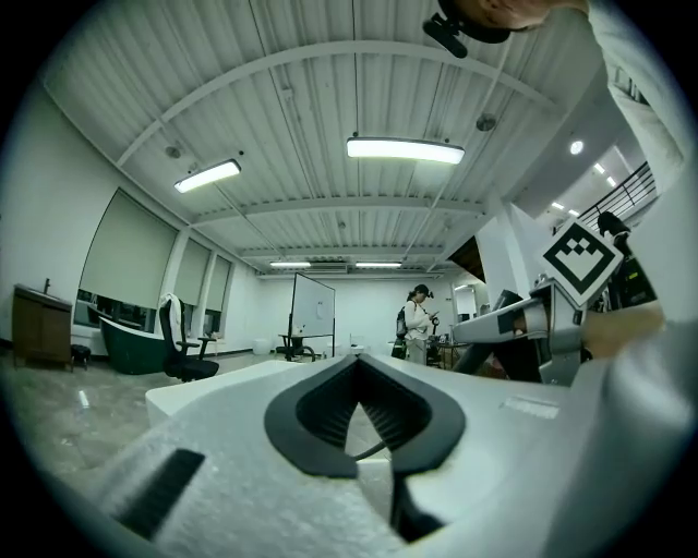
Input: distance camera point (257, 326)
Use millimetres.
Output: 4929 millimetres.
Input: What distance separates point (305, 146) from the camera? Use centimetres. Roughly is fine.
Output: 159 centimetres.
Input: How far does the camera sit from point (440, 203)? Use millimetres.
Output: 2328 millimetres.
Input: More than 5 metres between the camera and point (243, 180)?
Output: No.
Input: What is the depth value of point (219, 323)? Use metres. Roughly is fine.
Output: 3.73 metres.
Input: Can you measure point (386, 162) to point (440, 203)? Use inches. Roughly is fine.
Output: 44 inches.
